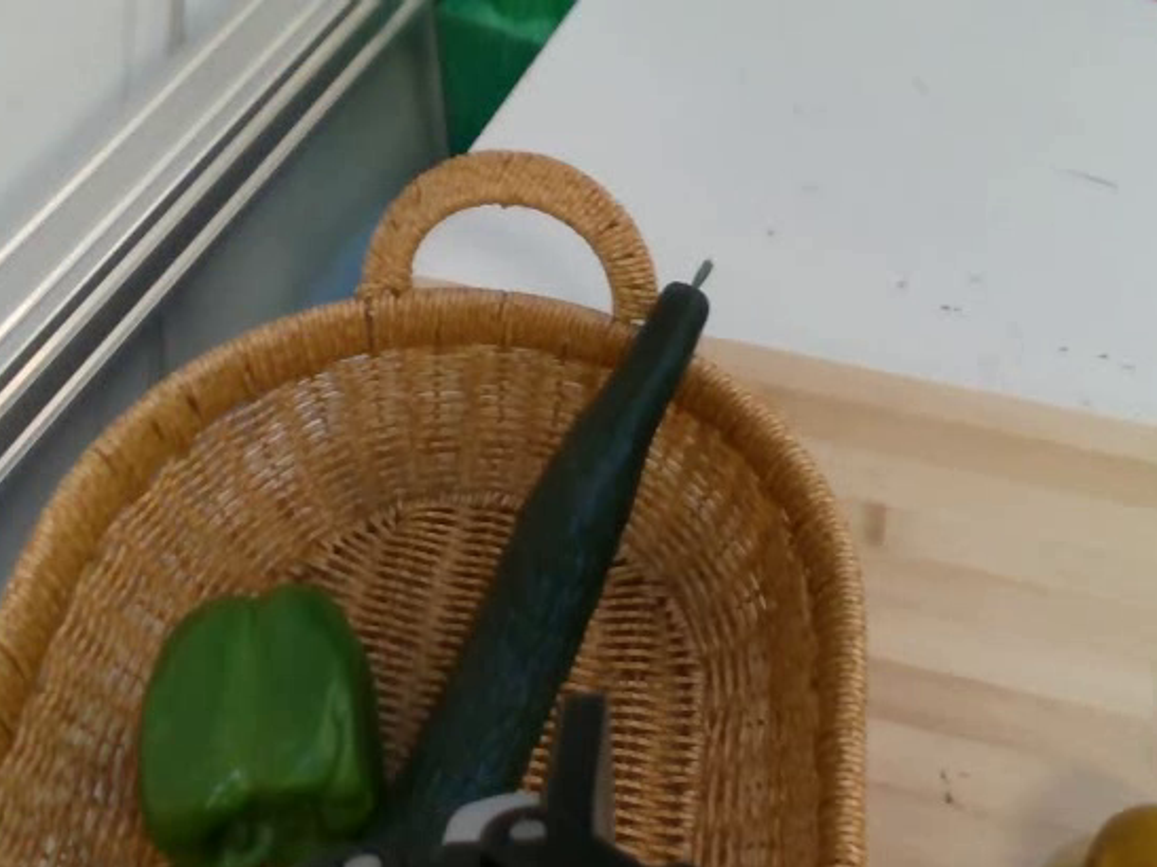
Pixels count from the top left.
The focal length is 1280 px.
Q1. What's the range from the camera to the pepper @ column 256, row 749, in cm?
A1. 37cm.

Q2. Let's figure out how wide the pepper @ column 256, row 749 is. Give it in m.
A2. 0.07m.

